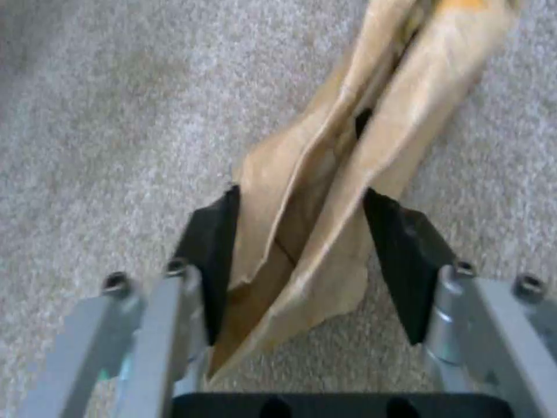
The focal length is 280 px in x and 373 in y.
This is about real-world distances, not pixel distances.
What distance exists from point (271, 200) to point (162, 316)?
7.5cm

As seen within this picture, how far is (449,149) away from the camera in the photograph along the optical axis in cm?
16.0

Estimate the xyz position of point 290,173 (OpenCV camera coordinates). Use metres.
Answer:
(0.005, -0.013, 0.133)

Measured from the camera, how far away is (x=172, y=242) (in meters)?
0.180

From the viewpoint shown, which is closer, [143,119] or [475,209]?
[475,209]

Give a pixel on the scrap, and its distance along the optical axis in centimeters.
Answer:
(324, 175), 14.0 centimeters

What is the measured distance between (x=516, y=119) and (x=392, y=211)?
0.112 m

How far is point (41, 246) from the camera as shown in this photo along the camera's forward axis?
0.201 metres

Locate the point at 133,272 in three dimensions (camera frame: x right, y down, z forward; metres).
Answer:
(-0.093, 0.030, 0.180)

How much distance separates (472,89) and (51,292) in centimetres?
28.5

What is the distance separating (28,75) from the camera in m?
0.257

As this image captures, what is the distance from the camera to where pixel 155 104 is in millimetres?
216

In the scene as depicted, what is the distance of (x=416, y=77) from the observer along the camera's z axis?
0.330 feet

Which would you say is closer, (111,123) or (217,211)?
(217,211)

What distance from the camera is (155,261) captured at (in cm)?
17.9

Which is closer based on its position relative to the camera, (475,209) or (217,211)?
(217,211)

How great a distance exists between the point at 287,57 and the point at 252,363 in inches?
6.03

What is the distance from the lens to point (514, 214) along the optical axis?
0.474 ft
